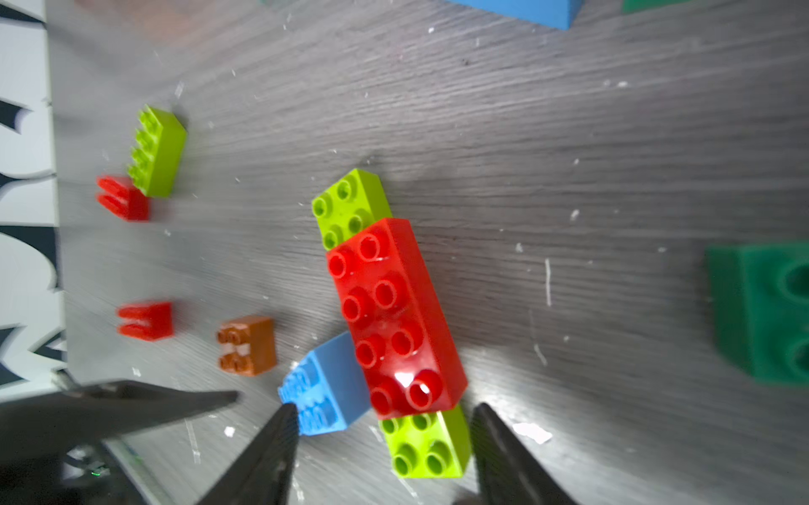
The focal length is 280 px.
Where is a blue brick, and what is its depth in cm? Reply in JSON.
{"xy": [324, 386], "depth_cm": 11.4}
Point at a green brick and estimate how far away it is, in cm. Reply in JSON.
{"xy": [352, 204], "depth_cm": 13.0}
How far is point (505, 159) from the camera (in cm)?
11.5
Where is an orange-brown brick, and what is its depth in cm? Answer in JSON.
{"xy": [245, 335], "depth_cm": 18.3}
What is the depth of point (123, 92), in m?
0.322
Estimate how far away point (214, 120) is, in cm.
22.3
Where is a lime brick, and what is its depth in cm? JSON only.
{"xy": [428, 439], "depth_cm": 10.9}
